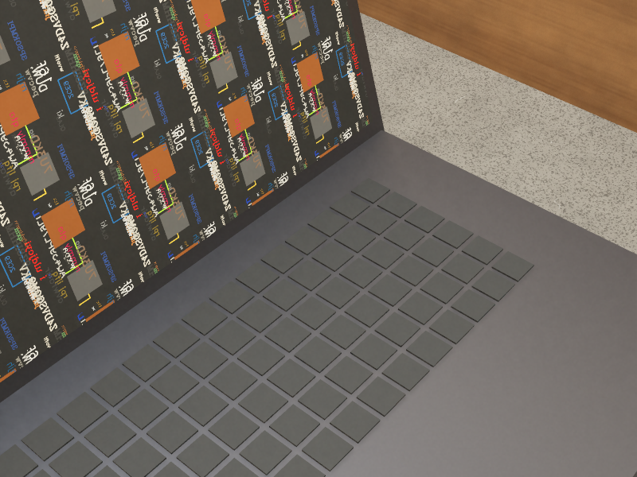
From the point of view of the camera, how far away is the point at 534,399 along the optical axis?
0.423 metres

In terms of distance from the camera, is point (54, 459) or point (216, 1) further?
point (216, 1)

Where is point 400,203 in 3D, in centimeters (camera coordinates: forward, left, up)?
(52.4, -4.7, 2.0)

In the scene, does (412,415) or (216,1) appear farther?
(216,1)

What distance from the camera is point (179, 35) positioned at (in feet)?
1.476

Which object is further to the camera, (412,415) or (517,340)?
(517,340)

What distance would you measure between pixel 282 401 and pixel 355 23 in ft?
0.779

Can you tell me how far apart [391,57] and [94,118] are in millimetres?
296

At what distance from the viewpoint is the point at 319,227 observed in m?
0.507

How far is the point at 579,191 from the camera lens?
555 mm

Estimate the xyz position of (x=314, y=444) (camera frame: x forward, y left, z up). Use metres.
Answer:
(0.402, 0.002, -0.090)

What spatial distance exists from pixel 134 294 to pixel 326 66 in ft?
0.570

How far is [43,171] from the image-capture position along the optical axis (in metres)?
0.410

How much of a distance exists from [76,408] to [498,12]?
0.523m

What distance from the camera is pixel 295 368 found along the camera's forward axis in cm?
43.3

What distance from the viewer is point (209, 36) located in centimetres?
46.3

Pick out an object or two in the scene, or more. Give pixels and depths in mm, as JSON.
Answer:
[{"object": "laptop", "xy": [278, 266], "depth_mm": 484}]

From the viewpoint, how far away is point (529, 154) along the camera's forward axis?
58.2 cm
